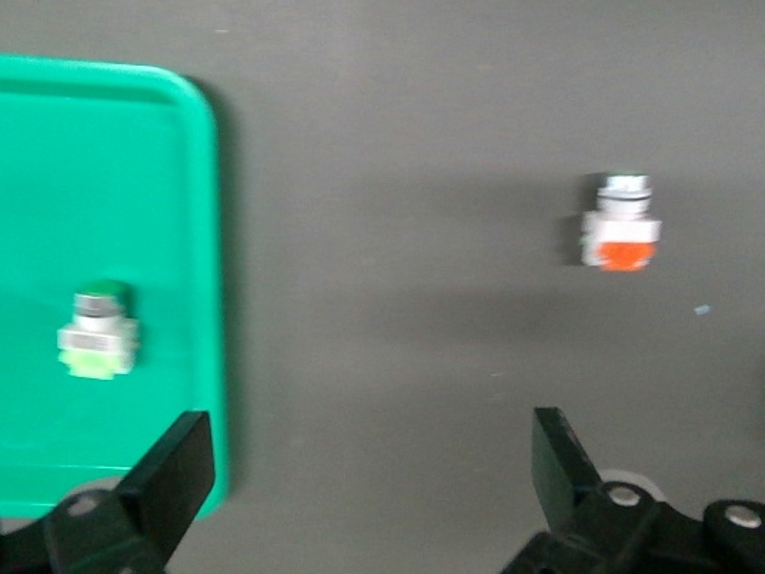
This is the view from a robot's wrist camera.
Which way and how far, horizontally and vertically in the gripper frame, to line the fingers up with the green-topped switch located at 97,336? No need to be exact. Move the gripper 20 centimetres to the left and 2 centimetres down.
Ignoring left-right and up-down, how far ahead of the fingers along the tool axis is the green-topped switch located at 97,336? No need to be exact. Around 20 centimetres to go.
